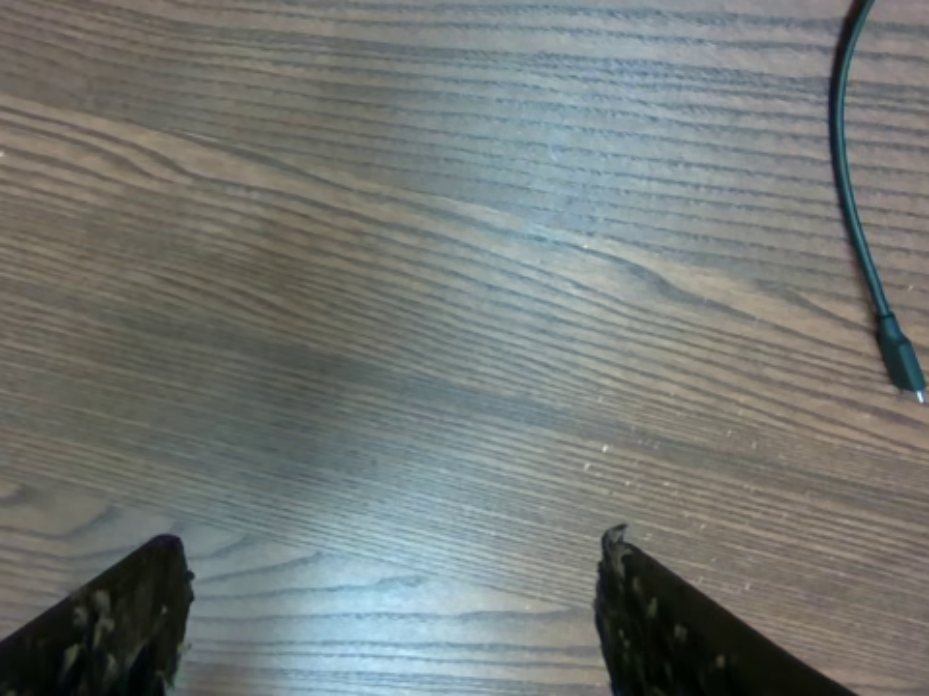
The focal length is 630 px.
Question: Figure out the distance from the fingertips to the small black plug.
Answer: 26.7 centimetres

